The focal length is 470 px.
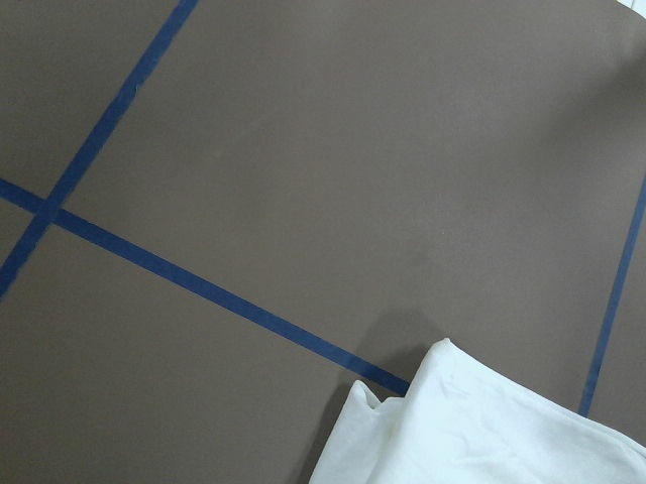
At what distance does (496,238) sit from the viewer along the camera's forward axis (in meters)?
0.357

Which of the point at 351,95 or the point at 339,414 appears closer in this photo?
the point at 339,414

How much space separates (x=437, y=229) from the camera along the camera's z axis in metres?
0.342

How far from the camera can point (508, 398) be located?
33.7cm

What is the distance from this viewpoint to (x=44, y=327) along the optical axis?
260mm

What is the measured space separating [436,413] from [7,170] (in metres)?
0.303

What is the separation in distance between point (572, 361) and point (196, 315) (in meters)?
0.286

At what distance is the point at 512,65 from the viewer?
1.258ft

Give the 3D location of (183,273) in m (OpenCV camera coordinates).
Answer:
(-0.085, 0.018, 0.285)

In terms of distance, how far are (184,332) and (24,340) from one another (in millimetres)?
84

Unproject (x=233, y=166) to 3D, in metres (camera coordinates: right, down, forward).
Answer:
(-0.058, -0.050, 0.303)

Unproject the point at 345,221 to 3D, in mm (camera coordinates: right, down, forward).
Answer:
(15, -16, 322)

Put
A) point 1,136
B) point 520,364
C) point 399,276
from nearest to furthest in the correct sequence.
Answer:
point 1,136 < point 399,276 < point 520,364

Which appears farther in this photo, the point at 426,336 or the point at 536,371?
the point at 536,371

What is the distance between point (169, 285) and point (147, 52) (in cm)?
14.8

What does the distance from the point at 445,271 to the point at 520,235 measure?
0.073 meters

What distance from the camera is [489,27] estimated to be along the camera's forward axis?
0.382m

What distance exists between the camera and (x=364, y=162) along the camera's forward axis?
0.332 m

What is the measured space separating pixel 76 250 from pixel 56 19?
0.466 feet

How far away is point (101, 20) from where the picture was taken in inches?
11.45

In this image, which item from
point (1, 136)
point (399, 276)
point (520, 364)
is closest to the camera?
point (1, 136)

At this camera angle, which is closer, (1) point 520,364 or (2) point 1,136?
(2) point 1,136

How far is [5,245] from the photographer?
0.260 metres
